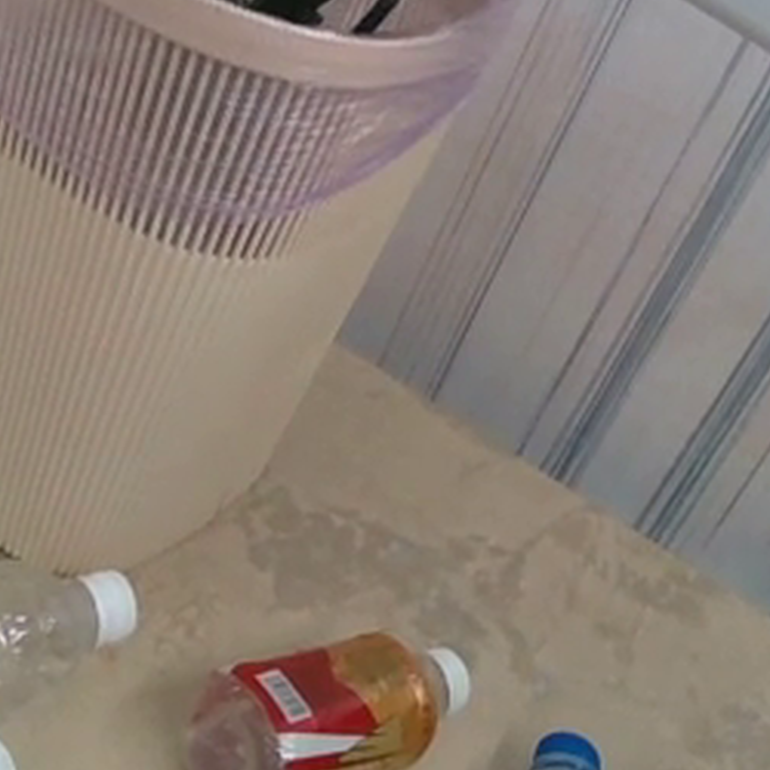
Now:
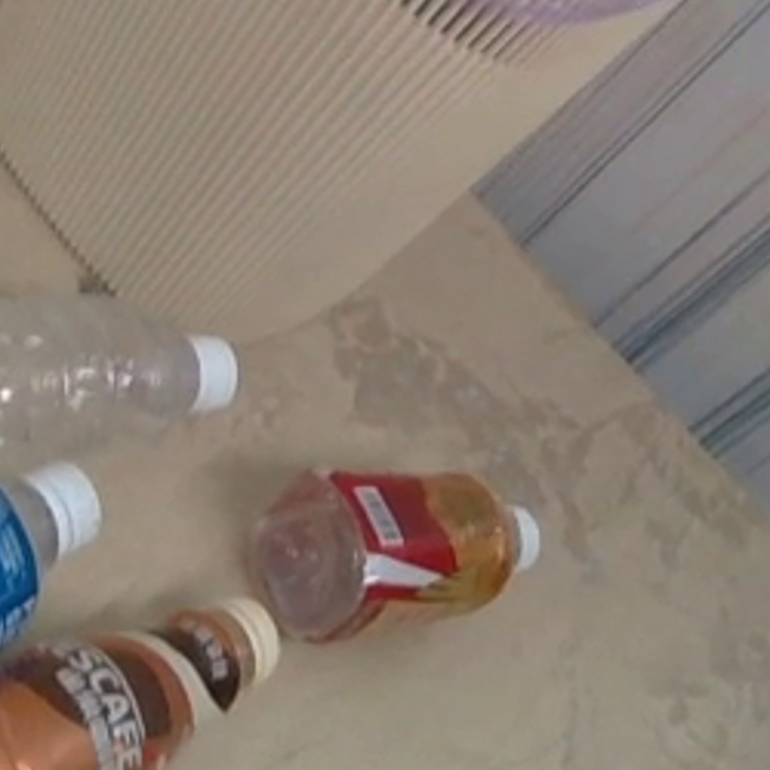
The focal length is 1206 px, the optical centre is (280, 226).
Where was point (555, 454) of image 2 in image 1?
[488, 584]
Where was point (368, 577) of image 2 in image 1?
[284, 757]
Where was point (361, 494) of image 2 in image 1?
[265, 679]
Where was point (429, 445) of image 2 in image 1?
[357, 610]
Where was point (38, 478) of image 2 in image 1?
out of view
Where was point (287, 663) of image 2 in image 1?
out of view
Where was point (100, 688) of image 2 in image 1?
out of view
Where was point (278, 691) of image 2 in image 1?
out of view
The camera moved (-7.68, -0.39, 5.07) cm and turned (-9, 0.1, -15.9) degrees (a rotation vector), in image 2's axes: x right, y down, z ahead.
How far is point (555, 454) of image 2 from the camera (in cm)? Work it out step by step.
Match in image 1: (488, 584)
Lens distortion: small
With the camera's turn undone = (488, 584) rotated by (9, -0.1, 15.9) degrees = (402, 429)
Shift in x = 402 - 555 = -153 px
Pixels from centre = 402 - 280 = 122 px
Depth = (focal length * move right - pixels from centre * move ahead) / shift = (1206 * (-7.68) - 122 * 5.07) / (-153) = (-9262.08 - 618.54) / (-153) = -9880.62 / (-153) = 64.6 cm
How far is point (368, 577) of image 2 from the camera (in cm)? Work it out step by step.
Match in image 1: (284, 757)
Lens distortion: small
With the camera's turn undone = (284, 757) rotated by (9, -0.1, 15.9) degrees = (169, 528)
Shift in x = 169 - 368 = -199 px
Pixels from centre = 169 - 280 = -111 px
Depth = (focal length * move right - pixels from centre * move ahead) / shift = (1206 * (-7.68) - (-111) * 5.07) / (-199) = (-9262.08 - (-562.77)) / (-199) = -8699.31 / (-199) = 43.7 cm
